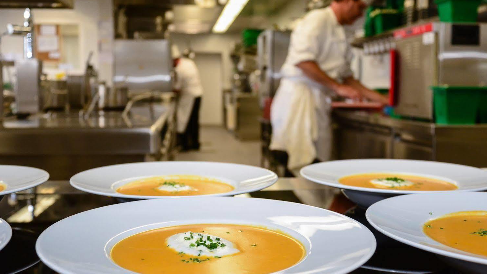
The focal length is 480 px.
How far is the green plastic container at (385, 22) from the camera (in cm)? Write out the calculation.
Edges: (371, 20), (403, 20)
Real size ≈ 26.8 cm
Apparent size = 403 - 371 = 32 px
Distance from the camera = focal length × real size / apparent size = 480 × 26.8 / 32 = 402.0 cm
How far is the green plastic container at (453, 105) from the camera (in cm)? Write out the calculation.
Edges: (433, 105), (478, 105)
Real size ≈ 23.8 cm
Apparent size = 478 - 433 = 45 px
Distance from the camera = focal length × real size / apparent size = 480 × 23.8 / 45 = 253.9 cm
